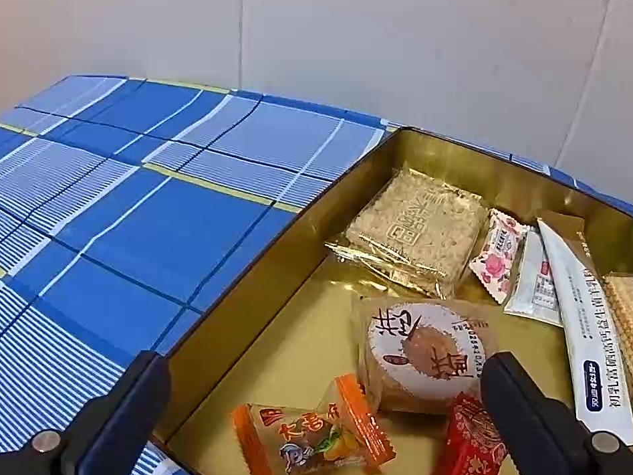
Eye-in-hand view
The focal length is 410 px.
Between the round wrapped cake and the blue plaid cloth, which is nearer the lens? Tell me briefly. The round wrapped cake, it seems.
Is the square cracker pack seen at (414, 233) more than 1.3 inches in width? Yes.
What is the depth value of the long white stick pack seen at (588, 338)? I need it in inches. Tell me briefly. Roughly 7.8 inches from the viewpoint.
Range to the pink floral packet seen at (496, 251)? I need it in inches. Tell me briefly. Close to 10.1 inches.
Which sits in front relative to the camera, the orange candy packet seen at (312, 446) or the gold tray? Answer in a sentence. The orange candy packet is in front.
